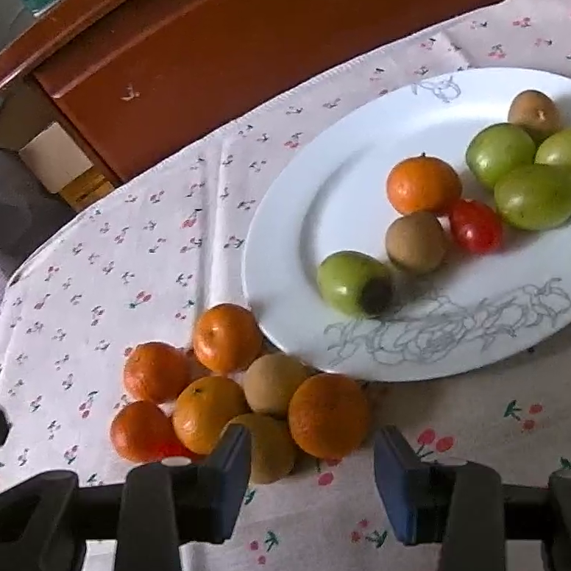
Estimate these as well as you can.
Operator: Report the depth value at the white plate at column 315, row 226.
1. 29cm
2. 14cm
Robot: 1.
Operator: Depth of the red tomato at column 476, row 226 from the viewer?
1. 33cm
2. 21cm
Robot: 2.
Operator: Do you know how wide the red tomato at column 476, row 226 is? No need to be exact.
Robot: 2cm
